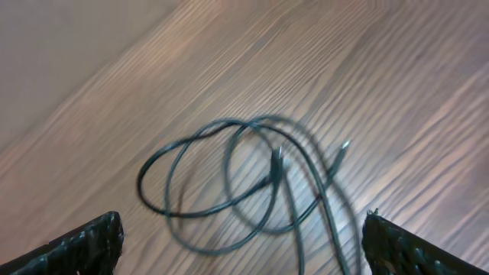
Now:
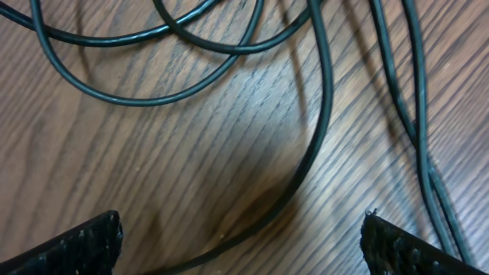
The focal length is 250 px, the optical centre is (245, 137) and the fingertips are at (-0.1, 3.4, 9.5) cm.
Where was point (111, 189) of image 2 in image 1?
out of view
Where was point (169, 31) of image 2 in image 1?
[227, 206]
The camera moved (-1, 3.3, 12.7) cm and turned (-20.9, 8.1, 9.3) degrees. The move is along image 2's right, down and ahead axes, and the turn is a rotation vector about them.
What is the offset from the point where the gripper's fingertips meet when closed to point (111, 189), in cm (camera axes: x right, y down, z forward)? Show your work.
Match in image 1: out of view, so can't triangulate
Depth ≈ 14.1 cm
Right of the camera = (x - centre x) * depth / focal length = (111 - 245) * 14.1 / 250 = -7.6 cm
Down from the camera = (y - centre y) * depth / focal length = (189 - 137) * 14.1 / 250 = 2.9 cm
From the fingertips = (right, down, depth) - fingertips = (-7.6, 2.9, 14.1) - (-0.1, 3.4, 9.5) = (-7.5, -0.5, 4.6) cm
Would closing now pinch that exact spot? no
